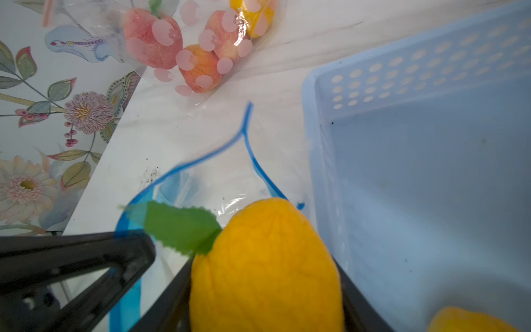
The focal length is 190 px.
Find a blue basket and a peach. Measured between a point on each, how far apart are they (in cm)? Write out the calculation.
Blue basket: pixel (417, 111), depth ~ 18.4 cm
Peach: pixel (196, 61), depth ~ 24.0 cm
Gap in the image plane ~ 24.9 cm
Depth gap = 24.0 - 18.4 = 5.6 cm
Distance = sqrt(gap in the image plane**2 + depth gap**2) = sqrt(24.9**2 + 5.6**2) = 25.5 cm
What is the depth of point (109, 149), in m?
0.40
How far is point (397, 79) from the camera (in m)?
0.16
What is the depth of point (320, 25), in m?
0.26
